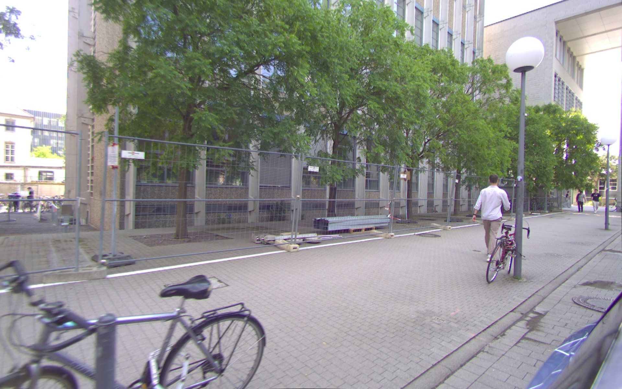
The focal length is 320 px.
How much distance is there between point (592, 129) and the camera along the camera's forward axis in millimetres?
21781

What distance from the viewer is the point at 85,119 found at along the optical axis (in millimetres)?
17438

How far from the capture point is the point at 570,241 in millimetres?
9522

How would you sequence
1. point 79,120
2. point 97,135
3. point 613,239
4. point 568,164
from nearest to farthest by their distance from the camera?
1. point 97,135
2. point 613,239
3. point 79,120
4. point 568,164

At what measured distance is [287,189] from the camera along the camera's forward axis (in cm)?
1737

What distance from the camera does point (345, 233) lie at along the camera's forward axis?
375 inches

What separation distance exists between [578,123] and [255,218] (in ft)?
75.7

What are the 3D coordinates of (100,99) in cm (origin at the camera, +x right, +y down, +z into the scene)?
(-443, -189, 691)

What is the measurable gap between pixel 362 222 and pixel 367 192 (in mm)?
12159

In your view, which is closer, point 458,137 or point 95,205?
point 458,137

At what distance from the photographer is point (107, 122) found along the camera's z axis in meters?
7.20

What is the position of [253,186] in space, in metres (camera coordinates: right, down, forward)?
(-2.57, -0.20, 15.61)

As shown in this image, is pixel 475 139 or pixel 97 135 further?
pixel 475 139

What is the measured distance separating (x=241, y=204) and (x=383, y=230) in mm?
7629

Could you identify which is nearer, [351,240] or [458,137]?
[351,240]

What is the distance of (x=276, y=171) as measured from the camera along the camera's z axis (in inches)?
667

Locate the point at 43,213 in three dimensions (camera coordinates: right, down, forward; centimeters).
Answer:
(-1906, 157, 2327)

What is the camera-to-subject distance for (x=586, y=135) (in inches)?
859

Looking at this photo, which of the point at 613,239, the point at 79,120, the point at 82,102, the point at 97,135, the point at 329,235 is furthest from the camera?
the point at 79,120

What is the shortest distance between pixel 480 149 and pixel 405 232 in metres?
5.94

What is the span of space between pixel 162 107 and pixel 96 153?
11509mm

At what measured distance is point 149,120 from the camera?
601 centimetres

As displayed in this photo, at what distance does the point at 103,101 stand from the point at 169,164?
14819mm
